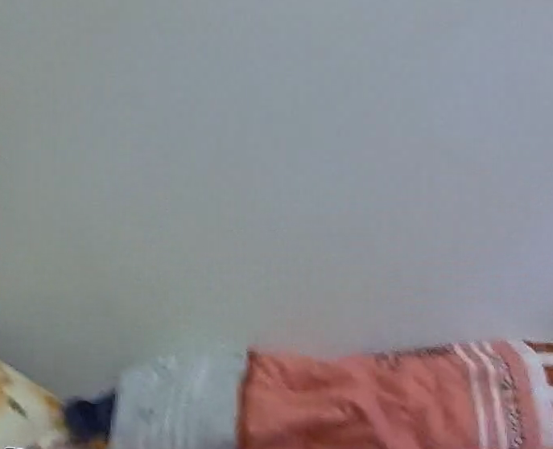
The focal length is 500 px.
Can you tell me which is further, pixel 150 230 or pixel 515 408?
pixel 150 230

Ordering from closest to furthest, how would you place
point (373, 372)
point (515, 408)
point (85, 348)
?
point (515, 408), point (373, 372), point (85, 348)

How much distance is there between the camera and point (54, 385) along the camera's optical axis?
2.214 ft

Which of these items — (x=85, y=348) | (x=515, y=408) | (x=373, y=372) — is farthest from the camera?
(x=85, y=348)

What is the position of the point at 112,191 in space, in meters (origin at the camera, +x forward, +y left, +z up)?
(0.624, 0.214, 0.047)

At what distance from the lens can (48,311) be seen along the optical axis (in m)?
0.66

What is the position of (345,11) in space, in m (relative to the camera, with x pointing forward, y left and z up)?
(0.560, -0.086, 0.262)

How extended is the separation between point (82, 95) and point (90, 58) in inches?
2.02

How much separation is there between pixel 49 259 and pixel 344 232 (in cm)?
40.8

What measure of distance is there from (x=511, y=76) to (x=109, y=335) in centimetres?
64.1

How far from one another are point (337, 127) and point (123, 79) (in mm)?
278

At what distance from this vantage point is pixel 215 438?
1.599 feet

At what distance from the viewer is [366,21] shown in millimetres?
559

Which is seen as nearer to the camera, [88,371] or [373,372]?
[373,372]

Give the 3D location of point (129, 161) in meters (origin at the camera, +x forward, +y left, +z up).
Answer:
(0.616, 0.187, 0.085)

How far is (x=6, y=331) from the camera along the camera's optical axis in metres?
0.67

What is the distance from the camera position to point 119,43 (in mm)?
592

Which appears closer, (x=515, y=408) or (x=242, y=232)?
(x=515, y=408)

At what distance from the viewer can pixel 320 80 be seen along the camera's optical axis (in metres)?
0.58

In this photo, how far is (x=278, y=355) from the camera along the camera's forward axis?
0.62 metres

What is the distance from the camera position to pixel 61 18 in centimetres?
58.9

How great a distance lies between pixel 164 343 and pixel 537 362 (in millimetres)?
495

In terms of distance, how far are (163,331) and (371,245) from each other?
11.84 inches
